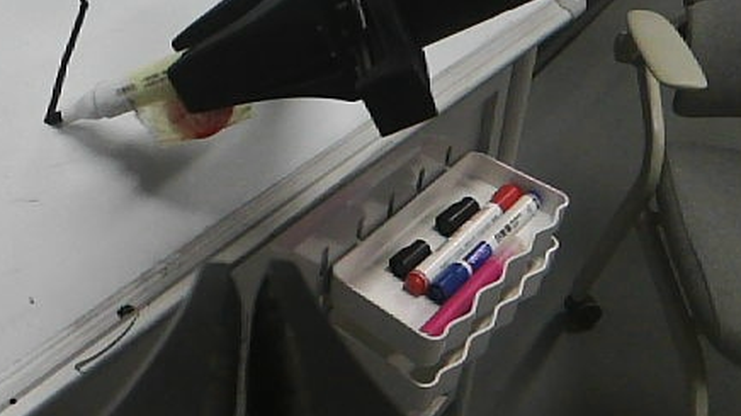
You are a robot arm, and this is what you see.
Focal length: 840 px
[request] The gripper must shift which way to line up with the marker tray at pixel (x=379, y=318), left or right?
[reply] Right
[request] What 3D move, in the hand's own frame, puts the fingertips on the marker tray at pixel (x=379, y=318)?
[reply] Right: 9.0 cm / down: 25.7 cm / forward: 35.4 cm
